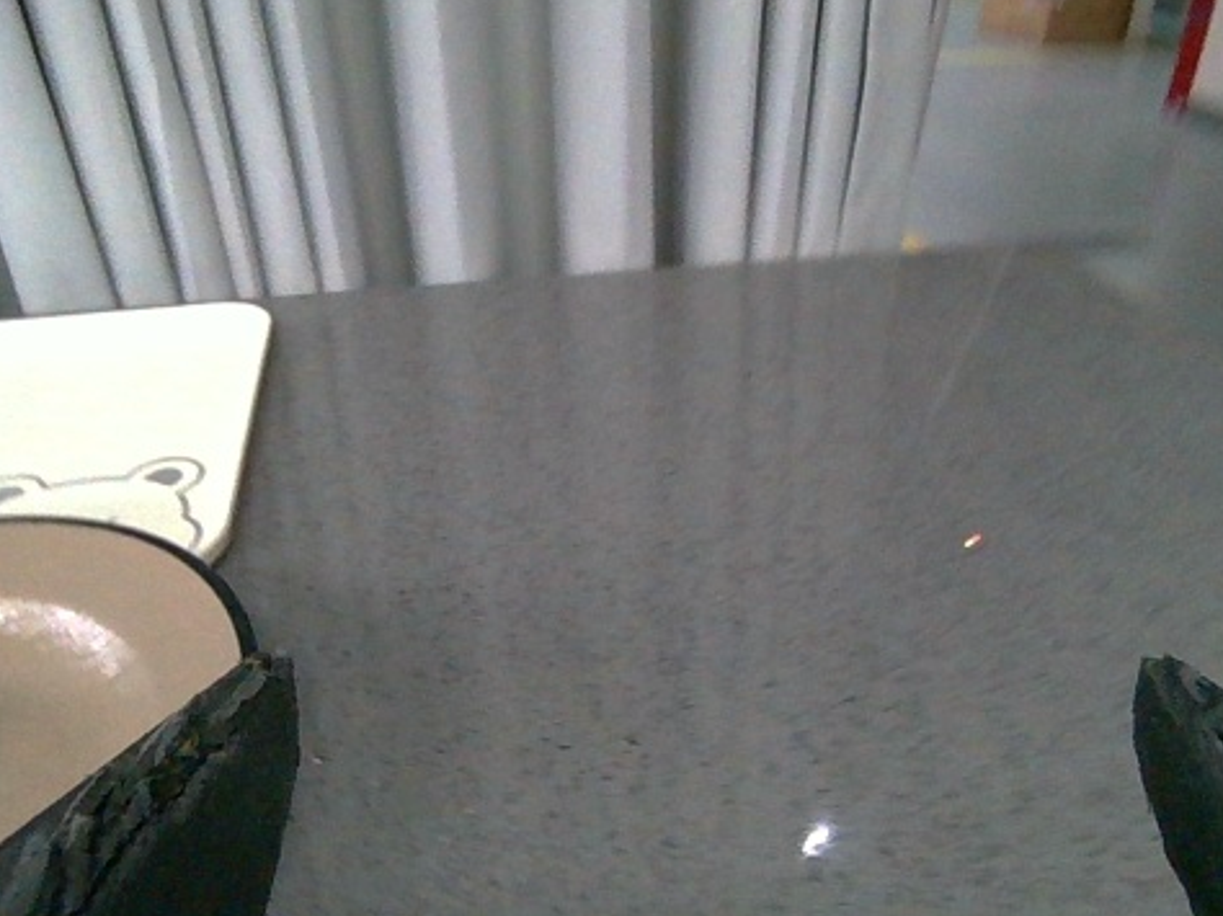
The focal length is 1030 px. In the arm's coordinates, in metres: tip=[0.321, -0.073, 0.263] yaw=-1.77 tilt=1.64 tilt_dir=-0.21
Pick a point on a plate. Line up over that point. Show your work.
Plate: at (34, 643)
Spot straight below the gripper: below the picture
Error right in the picture ~ -0.194 m
Error up in the picture ~ 0.185 m
Picture right, in the arm's axes = (cos(yaw), sin(yaw)) = (cos(-1.77), sin(-1.77)) = (-0.198, -0.980)
Picture up, in the arm's axes = (-sin(yaw), cos(yaw)) = (0.980, -0.198)
Move = error right * picture right + error up * picture up = -0.194 * (-0.198, -0.980) + 0.185 * (0.980, -0.198) = (0.220, 0.153) m
Goal = tip + move = (0.321, -0.073) + (0.220, 0.153) = (0.541, 0.080) m
Distance to move = sqrt(0.220**2 + 0.153**2) = 0.268 m
Lined up before the move (within 0.02 m)? 0.268 >= 0.02, so no
